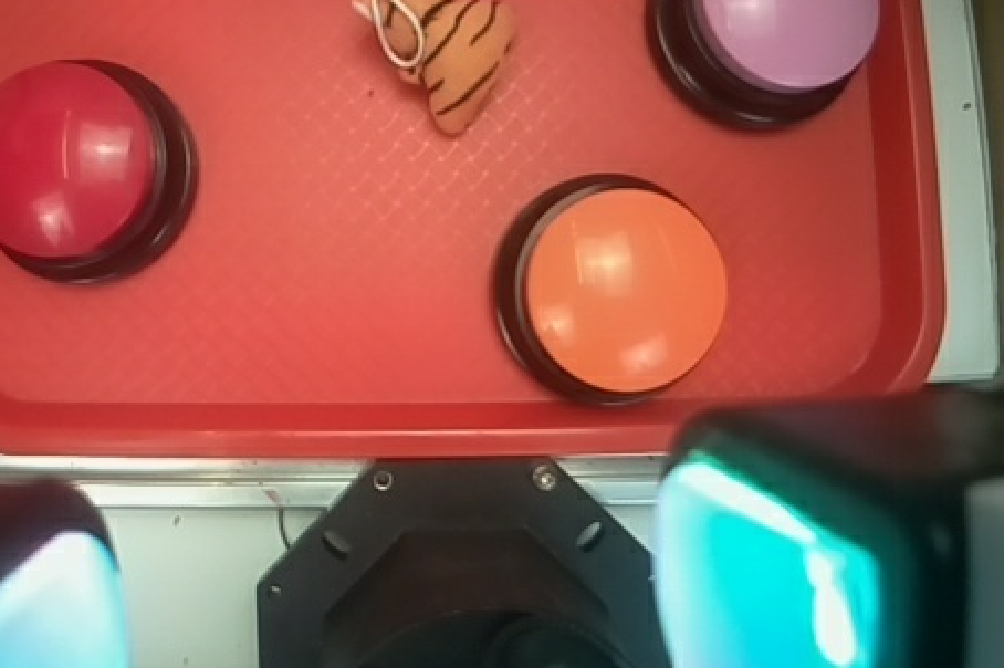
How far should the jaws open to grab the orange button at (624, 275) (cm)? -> 7.1
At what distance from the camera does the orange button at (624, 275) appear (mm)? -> 252
